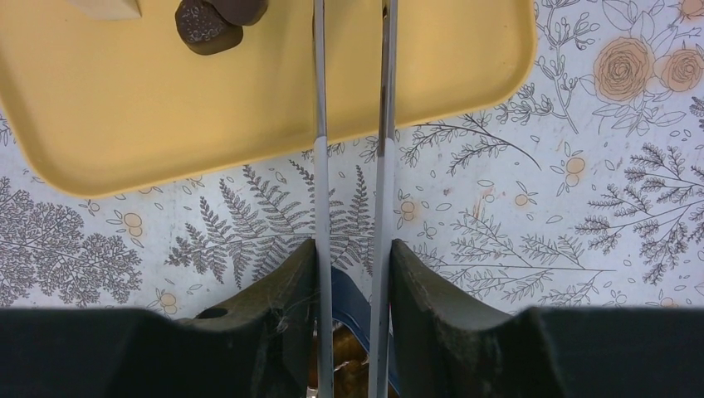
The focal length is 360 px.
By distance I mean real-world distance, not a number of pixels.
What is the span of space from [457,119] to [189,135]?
0.555ft

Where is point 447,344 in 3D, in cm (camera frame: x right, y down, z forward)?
(1.4, 2.1, 5.4)

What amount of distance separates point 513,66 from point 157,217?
9.70 inches

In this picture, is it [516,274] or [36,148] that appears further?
[516,274]

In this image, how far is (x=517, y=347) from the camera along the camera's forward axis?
0.038 meters

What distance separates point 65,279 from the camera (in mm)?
241

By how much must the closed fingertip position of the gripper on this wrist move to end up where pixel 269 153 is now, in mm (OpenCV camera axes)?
(-51, -48, 67)

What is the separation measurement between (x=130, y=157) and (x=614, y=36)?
0.313m

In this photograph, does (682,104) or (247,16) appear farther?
(682,104)

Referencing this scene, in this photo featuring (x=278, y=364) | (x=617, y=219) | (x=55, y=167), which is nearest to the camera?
(x=278, y=364)

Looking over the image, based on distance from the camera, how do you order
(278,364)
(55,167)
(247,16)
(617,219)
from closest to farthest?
(278,364), (247,16), (55,167), (617,219)

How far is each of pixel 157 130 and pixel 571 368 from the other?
0.797 feet

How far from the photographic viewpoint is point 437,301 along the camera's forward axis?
0.082 metres

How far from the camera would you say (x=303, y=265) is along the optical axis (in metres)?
0.111

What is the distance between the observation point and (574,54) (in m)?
0.224

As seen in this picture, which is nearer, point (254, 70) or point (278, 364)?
point (278, 364)

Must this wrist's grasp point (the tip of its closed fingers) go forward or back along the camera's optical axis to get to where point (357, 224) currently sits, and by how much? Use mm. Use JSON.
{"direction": "forward", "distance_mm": 94}

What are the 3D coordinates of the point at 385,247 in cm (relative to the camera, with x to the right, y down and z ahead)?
(1.1, 1.7, 13.6)

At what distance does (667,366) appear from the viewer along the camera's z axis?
0.030m

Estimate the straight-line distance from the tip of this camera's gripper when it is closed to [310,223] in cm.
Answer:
9.7

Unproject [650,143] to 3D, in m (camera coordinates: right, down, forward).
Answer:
(0.200, -0.041, 0.241)

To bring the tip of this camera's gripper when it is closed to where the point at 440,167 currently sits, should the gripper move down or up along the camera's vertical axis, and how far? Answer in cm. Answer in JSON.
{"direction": "up", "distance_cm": 4.2}

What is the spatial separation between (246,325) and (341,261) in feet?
0.620

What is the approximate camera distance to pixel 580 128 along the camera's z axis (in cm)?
23.6

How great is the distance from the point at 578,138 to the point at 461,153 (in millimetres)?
80

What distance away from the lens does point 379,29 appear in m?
0.213

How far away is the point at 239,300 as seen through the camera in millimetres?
84
